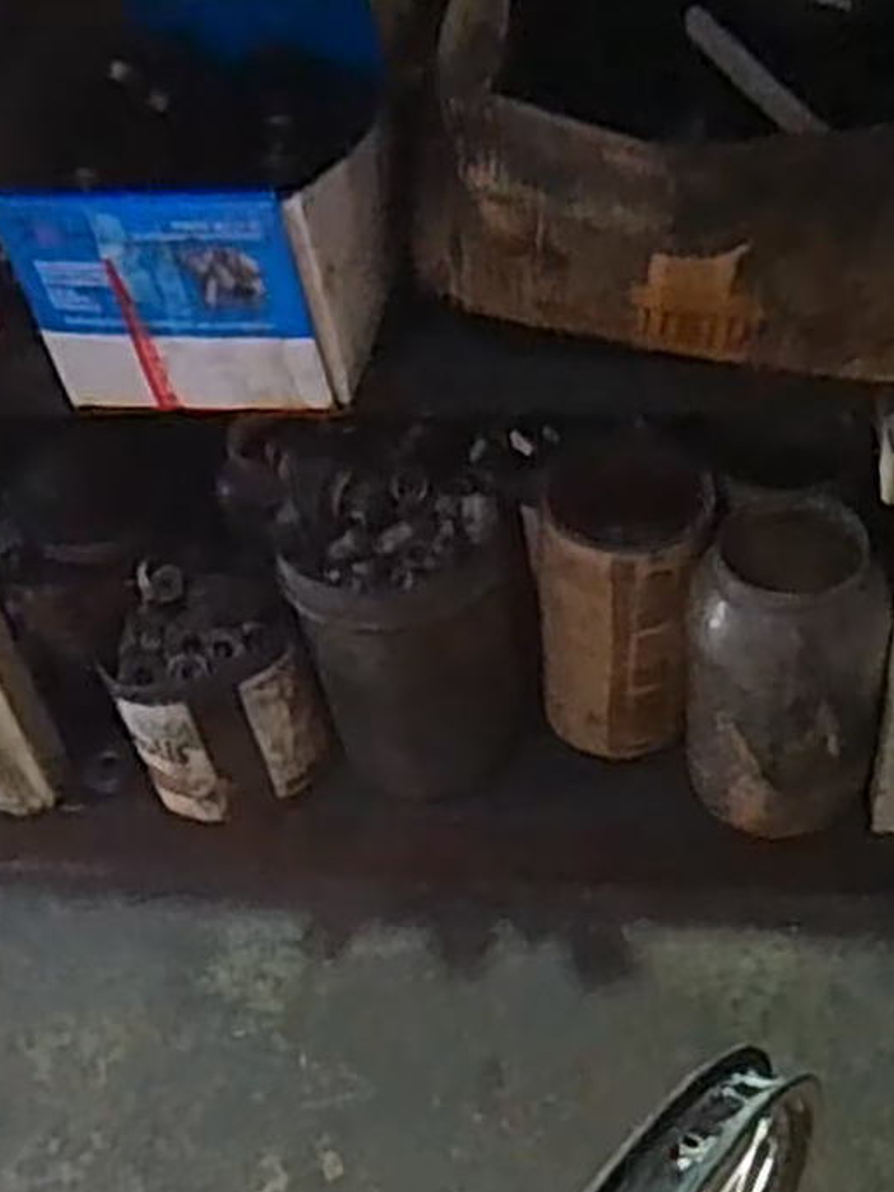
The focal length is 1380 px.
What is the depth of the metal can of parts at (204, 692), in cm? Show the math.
Edges: (211, 565), (211, 826)
True span ≈ 20.4 cm
Apparent span = 826 - 565 = 261 px
Depth = focal length · true span / apparent span = 1380 · 20.4 / 261 = 107.9 cm
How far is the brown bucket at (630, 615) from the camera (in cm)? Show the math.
Edges: (634, 430), (583, 754)
True span ≈ 25.4 cm
Apparent span = √((634 - 583)² + (754 - 430)²) = 328 px
Depth = focal length · true span / apparent span = 1380 · 25.4 / 328 = 106.9 cm
